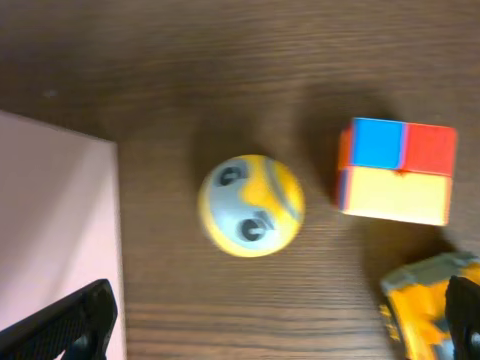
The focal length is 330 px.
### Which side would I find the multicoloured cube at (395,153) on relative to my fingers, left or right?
right

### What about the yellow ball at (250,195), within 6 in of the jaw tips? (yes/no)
yes

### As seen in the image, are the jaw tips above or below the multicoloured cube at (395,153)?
below

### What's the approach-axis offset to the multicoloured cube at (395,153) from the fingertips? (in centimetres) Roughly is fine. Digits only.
8

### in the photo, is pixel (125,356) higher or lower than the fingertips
lower

